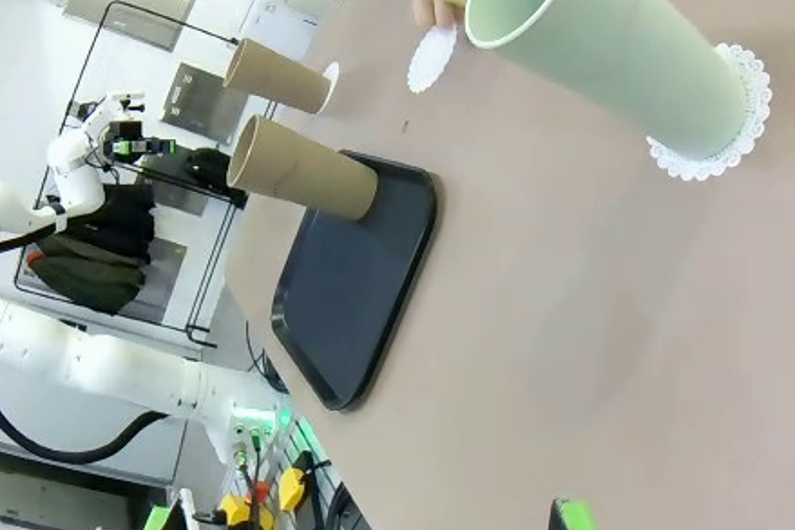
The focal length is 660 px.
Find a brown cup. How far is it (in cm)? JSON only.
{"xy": [279, 161], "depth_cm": 68.0}
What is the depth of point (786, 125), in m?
0.296
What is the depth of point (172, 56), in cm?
404.2
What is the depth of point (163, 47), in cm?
400.2
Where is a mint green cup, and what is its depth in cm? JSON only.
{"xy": [560, 2], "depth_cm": 25.1}
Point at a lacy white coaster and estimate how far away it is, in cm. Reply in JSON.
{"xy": [689, 169], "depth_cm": 35.8}
